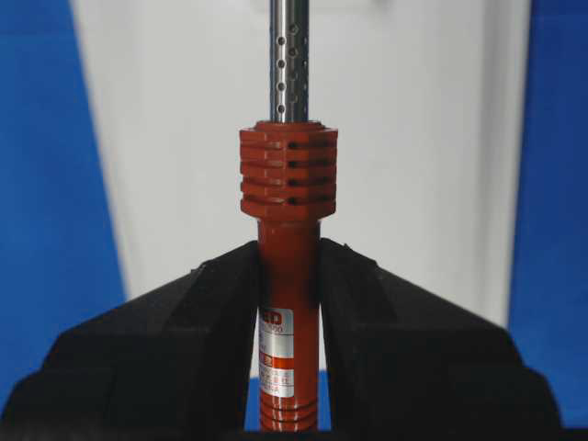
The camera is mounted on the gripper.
Q: Give the 3D distance separating the soldering iron @ (289, 277) and the point at (14, 252). Use a full sentence.
A: A straight line from the soldering iron @ (289, 277) to the point at (14, 252) would be 8.8 inches long.
Q: how far away is the point at (523, 118) from the point at (296, 306)
Use a full sentence.
A: The vector from the point at (296, 306) to the point at (523, 118) has a length of 9.4 inches.
Q: the point at (14, 252) or the point at (472, 370) nearer to camera
Use a full sentence.
A: The point at (14, 252) and the point at (472, 370) differ in depth, and the closer of them is the point at (472, 370).
Q: From where this photo was taken, how far away is the soldering iron @ (289, 277)? Use a full sentence.
A: Judging by eye, the soldering iron @ (289, 277) is 6.0 inches from the camera.
